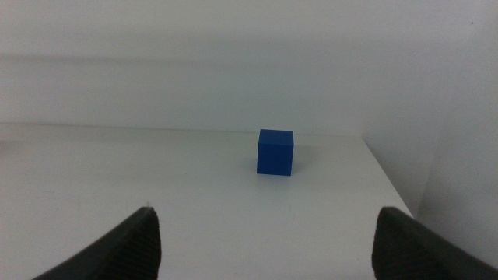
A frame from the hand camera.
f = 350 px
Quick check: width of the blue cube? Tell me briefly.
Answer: Roughly 50 millimetres.
